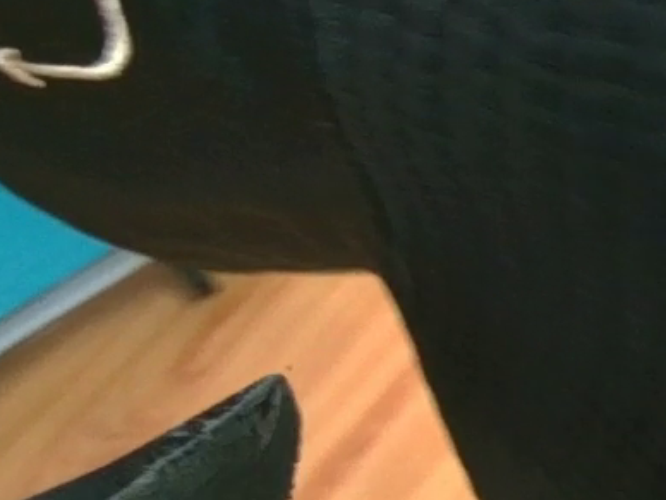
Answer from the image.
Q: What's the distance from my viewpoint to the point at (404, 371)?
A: 20.7 inches
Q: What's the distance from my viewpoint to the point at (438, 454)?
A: 19.7 inches
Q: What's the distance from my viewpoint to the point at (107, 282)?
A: 22.0 inches
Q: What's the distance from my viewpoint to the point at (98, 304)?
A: 23.4 inches
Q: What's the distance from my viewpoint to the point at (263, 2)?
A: 4.7 inches
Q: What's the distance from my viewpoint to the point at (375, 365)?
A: 20.9 inches
